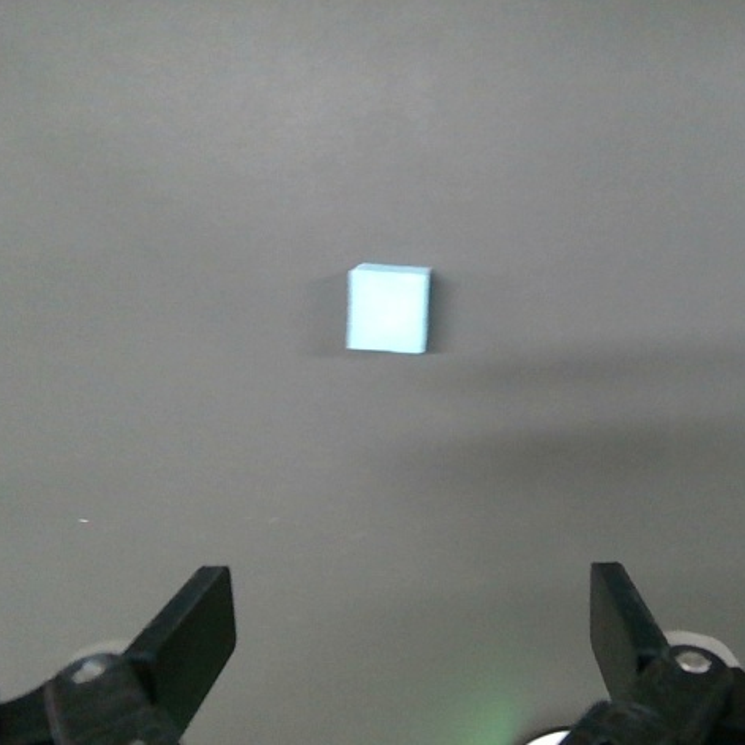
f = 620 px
[request] Would the blue block go between two walls 5 in apart? (yes/no)
[reply] Yes.
[request] Depth estimate for the blue block, please. [inches] A rough figure will do.
[reply] 19 in.
